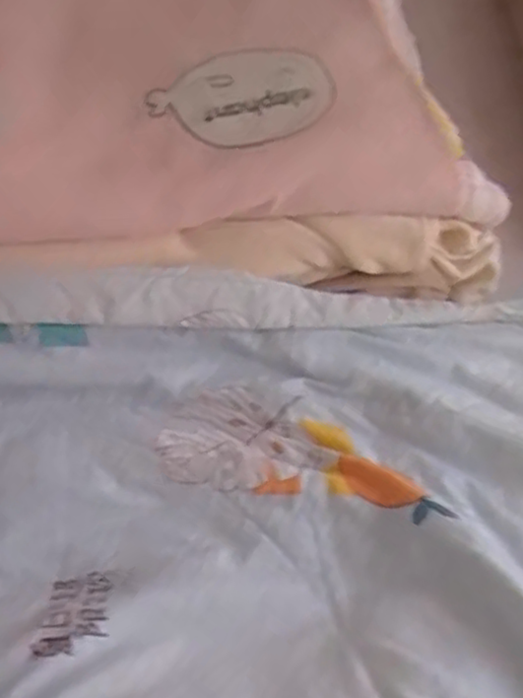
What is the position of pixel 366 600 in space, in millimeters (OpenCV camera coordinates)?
(86, 205, 574)

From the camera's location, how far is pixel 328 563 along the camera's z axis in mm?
599

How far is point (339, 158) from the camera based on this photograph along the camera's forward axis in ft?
2.335

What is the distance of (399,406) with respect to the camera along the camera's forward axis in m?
0.676

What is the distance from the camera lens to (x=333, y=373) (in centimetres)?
69.2

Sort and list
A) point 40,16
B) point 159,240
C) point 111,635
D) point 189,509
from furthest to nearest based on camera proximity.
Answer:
point 40,16 → point 159,240 → point 189,509 → point 111,635

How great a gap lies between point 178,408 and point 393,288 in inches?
10.29

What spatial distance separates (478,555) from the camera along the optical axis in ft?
1.864

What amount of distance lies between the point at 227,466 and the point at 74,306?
20.5cm

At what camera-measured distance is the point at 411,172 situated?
2.351 feet

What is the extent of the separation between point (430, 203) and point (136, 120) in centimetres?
30.7

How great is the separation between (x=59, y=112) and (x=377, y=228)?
0.334m

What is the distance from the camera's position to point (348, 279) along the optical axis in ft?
2.419

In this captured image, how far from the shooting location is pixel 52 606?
55.3cm

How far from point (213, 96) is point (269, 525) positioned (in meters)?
0.436

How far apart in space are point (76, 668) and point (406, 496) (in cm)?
30.3

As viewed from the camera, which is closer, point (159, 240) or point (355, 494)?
point (355, 494)

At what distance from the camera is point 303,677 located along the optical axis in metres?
0.503

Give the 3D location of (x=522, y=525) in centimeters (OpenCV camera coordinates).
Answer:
(22.6, 15.4, 62.3)

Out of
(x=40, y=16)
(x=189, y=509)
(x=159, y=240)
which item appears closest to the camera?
(x=189, y=509)

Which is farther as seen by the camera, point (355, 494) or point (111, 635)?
point (355, 494)

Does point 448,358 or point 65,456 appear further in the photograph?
point 448,358

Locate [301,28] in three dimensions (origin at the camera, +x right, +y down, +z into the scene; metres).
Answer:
(0.043, -0.351, 0.804)
